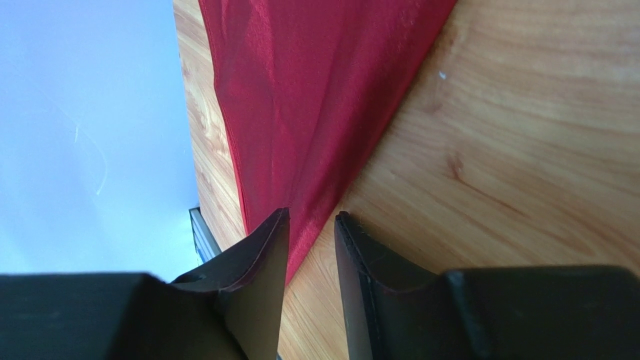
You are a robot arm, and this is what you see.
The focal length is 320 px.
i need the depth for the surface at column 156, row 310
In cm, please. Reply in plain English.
The estimated depth of the surface at column 156, row 310 from the camera is 3.4 cm.

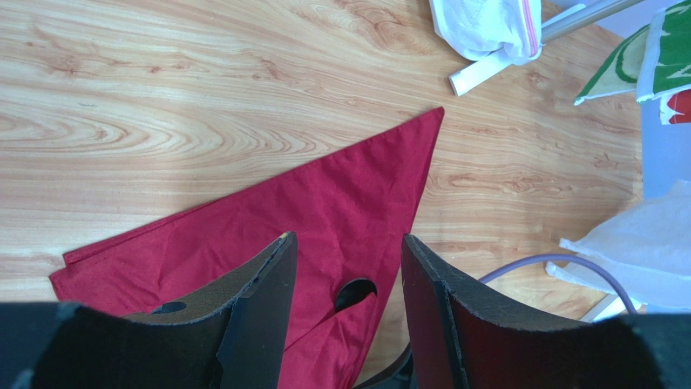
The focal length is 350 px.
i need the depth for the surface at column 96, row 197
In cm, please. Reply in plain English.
The estimated depth of the surface at column 96, row 197 from the camera is 30.7 cm.

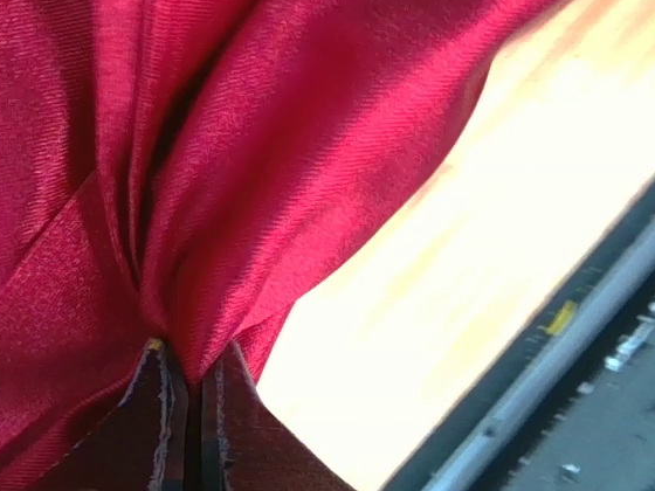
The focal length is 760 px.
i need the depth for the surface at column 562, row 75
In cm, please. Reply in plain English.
The estimated depth of the surface at column 562, row 75 from the camera is 20.6 cm.

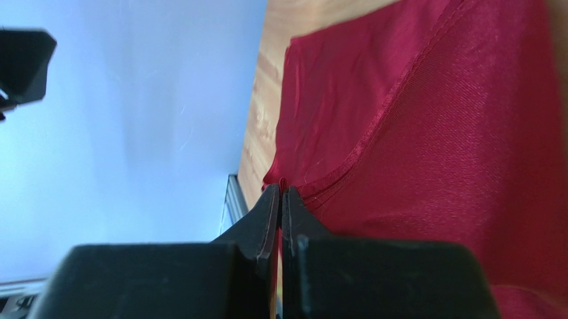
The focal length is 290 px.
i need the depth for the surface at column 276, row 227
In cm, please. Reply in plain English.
The estimated depth of the surface at column 276, row 227 from the camera is 9.0 cm.

